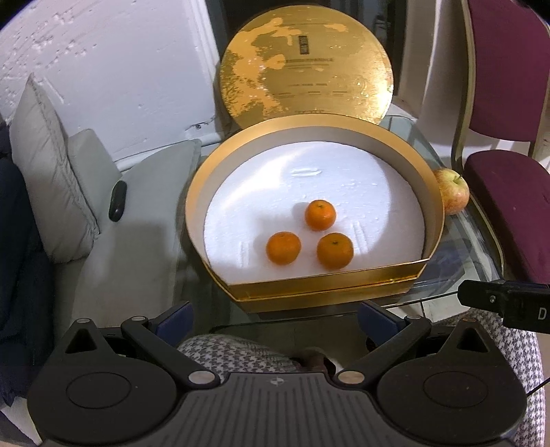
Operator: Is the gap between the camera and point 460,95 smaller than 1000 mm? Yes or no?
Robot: Yes.
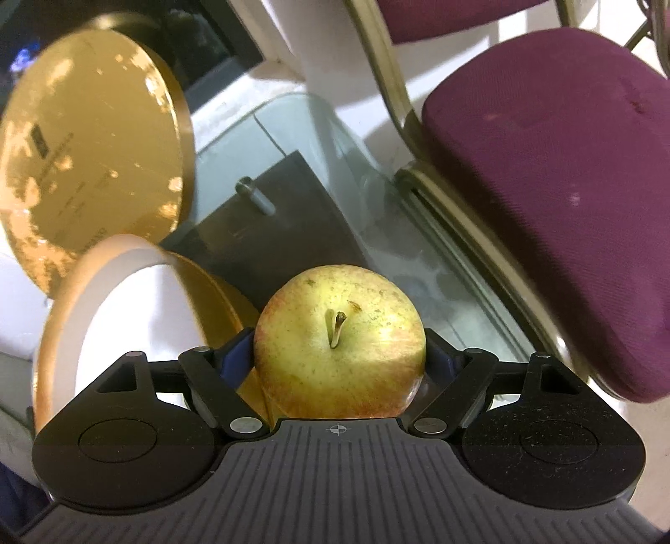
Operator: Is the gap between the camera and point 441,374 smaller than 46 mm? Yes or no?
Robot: No.
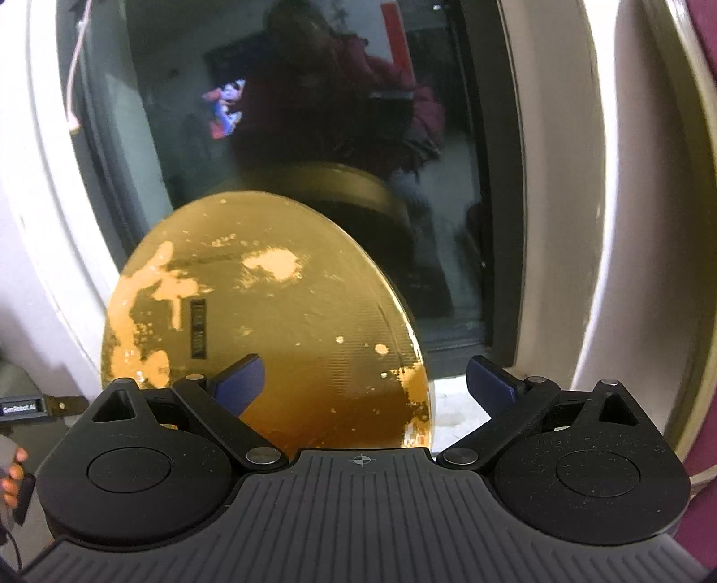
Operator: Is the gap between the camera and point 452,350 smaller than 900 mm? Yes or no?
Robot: Yes.
